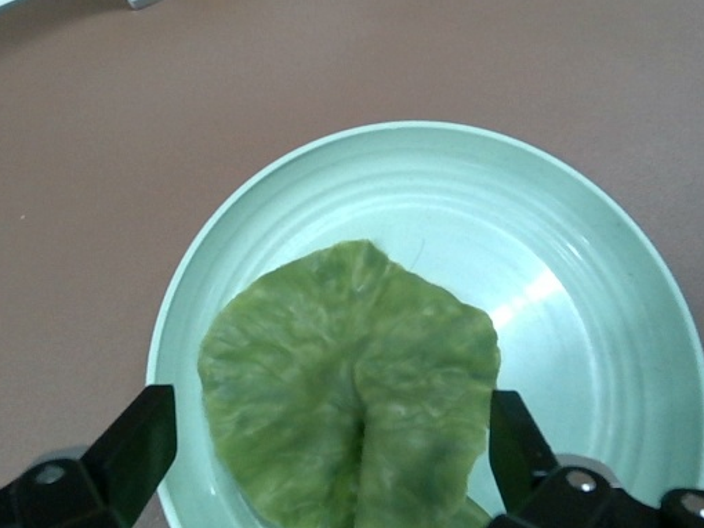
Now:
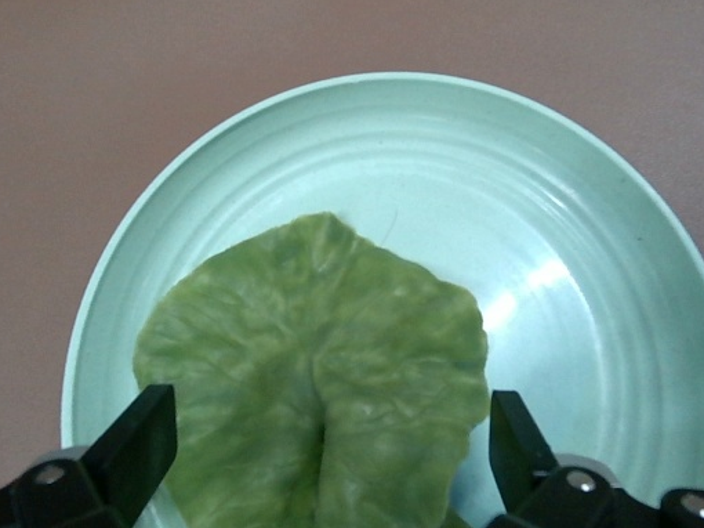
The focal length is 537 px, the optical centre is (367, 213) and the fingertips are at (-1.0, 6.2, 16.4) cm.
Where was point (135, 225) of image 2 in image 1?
[203, 246]
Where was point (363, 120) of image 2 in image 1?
[397, 161]
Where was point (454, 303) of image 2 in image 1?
[474, 323]
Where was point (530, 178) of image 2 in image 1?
[539, 217]
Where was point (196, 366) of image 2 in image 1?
[252, 369]
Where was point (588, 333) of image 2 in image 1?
[585, 352]
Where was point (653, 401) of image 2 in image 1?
[637, 409]
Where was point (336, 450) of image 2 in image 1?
[376, 443]
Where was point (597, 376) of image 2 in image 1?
[590, 387]
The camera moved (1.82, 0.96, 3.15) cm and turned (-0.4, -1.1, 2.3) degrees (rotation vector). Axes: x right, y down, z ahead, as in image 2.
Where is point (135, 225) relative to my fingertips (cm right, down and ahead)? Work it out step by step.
Match in image 1: (203, 246)
Lens distortion: small
Without the rotation = (203, 246) rotated by (0.4, 1.1, -2.3) degrees = (216, 248)
Shift in x = 216 - 135 = 81 px
Pixels from centre = 216 - 367 = -151 px
Depth = (focal length * move right - pixels from centre * move ahead) / shift = (537 * 1.82 - (-151) * 3.15) / 81 = (977.34 - (-475.65)) / 81 = 1452.99 / 81 = 17.9 cm
Right of the camera = (x - centre x) * depth / focal length = (135 - 367) * 17.9 / 537 = -7.7 cm
Down from the camera = (y - centre y) * depth / focal length = (225 - 213) * 17.9 / 537 = 0.4 cm
From the fingertips = (right, down, depth) - fingertips = (-7.7, 0.4, 17.9) - (-1.0, 6.2, 16.4) = (-6.7, -5.8, 1.5) cm
Between the fingers? no
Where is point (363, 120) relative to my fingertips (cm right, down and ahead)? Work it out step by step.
Match in image 1: (397, 161)
Lens distortion: small
Without the rotation = (397, 161) rotated by (0.4, 1.1, -2.3) degrees = (405, 156)
Shift in x = 405 - 363 = 42 px
Pixels from centre = 405 - 367 = 38 px
Depth = (focal length * move right - pixels from centre * move ahead) / shift = (537 * 1.82 - 38 * 3.15) / 42 = (977.34 - 119.7) / 42 = 857.64 / 42 = 20.4 cm
Right of the camera = (x - centre x) * depth / focal length = (363 - 367) * 20.4 / 537 = -0.2 cm
Down from the camera = (y - centre y) * depth / focal length = (120 - 213) * 20.4 / 537 = -3.5 cm
From the fingertips = (right, down, depth) - fingertips = (-0.2, -3.5, 20.4) - (-1.0, 6.2, 16.4) = (0.8, -9.7, 4.0) cm
Between the fingers? no
